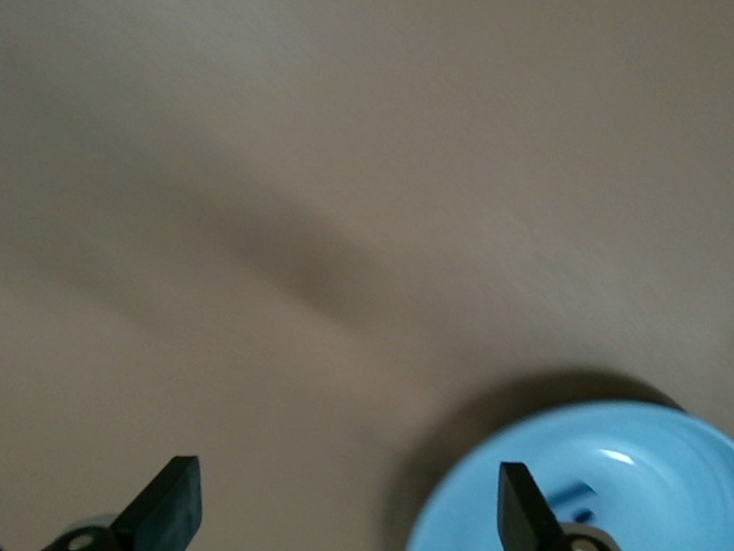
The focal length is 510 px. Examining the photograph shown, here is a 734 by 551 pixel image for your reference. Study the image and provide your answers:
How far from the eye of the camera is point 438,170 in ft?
0.761

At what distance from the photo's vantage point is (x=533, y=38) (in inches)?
8.73

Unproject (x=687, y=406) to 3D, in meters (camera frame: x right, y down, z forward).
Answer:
(0.171, 0.070, 0.260)

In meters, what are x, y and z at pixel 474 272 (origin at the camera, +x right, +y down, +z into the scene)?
(0.051, -0.001, 0.242)

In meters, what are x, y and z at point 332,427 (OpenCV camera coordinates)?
(-0.017, 0.077, 0.256)

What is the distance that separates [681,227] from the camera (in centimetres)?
24.0

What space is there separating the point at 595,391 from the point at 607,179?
0.352 ft

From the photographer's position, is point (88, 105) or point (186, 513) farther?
point (88, 105)

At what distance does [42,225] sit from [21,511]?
0.493 feet

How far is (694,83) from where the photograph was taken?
0.227m

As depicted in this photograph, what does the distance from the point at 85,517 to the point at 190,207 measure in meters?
0.173

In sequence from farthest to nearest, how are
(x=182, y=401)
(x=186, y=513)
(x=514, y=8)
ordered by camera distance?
(x=182, y=401) → (x=514, y=8) → (x=186, y=513)

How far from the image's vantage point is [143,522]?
0.115 m

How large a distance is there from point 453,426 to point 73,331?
7.52 inches

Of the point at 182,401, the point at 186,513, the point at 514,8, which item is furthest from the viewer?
the point at 182,401

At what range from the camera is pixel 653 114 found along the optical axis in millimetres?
229

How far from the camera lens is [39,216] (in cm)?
23.1

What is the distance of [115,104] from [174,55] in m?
0.033

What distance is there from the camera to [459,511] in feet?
0.854

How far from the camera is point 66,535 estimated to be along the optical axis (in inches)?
4.17

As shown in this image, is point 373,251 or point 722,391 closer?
point 373,251

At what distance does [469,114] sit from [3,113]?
0.660 feet

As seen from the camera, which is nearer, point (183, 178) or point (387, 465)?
point (183, 178)
